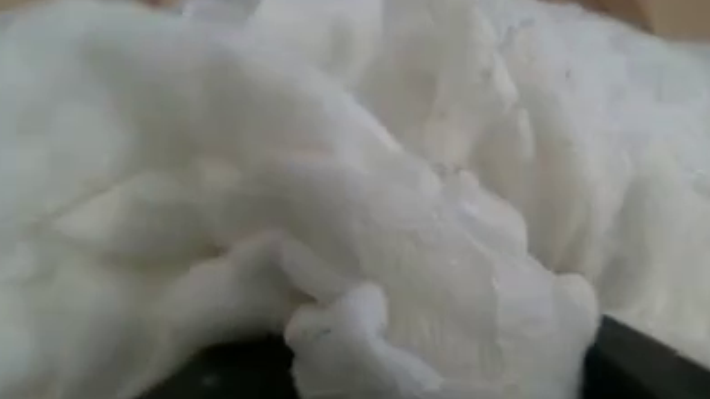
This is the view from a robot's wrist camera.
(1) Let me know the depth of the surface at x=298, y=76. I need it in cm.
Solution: About 9.5 centimeters
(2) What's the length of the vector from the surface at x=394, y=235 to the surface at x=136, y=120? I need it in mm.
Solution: About 55 millimeters
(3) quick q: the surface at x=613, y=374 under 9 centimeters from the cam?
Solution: Yep
